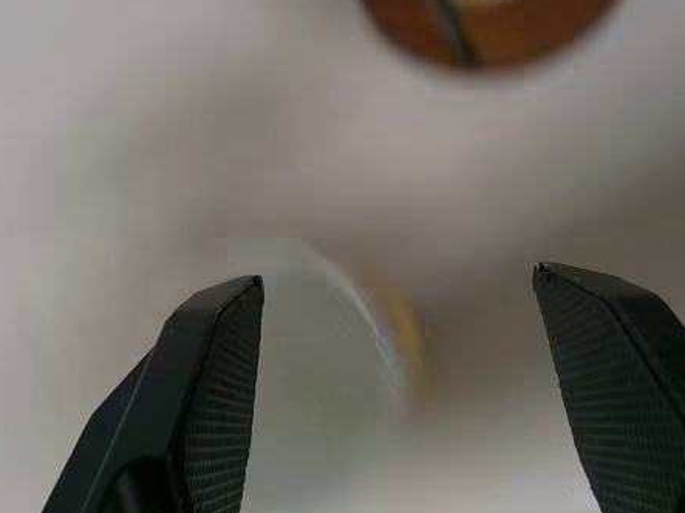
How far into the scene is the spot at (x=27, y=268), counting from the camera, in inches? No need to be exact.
Roughly 11 in.

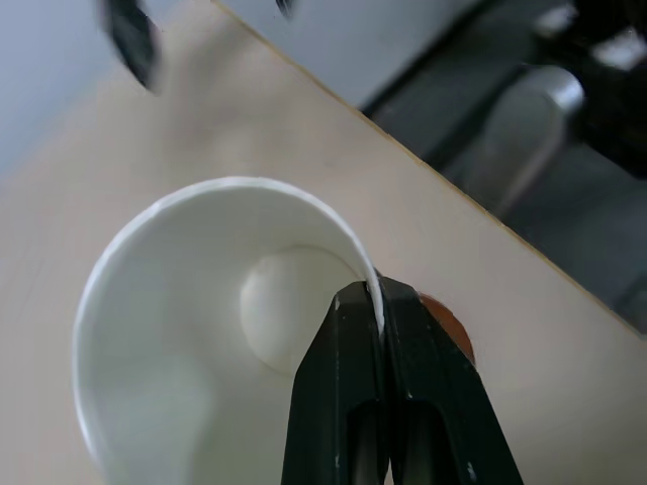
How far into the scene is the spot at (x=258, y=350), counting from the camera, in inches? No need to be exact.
Roughly 6 in.

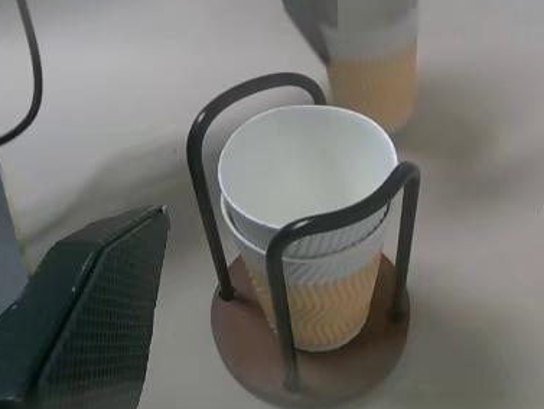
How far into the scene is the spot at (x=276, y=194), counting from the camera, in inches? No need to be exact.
Roughly 10 in.

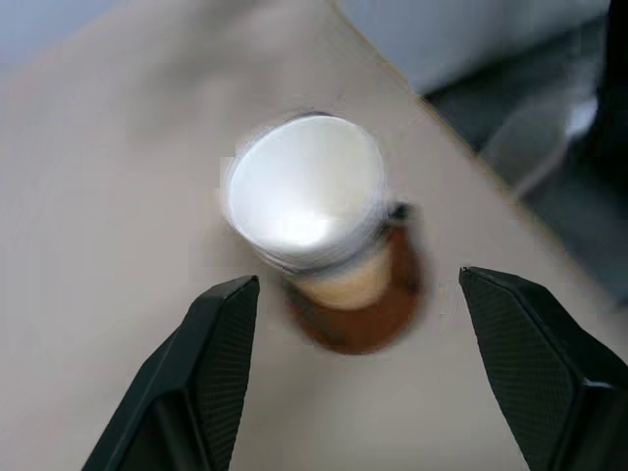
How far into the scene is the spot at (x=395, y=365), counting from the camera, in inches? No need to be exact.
Roughly 8 in.

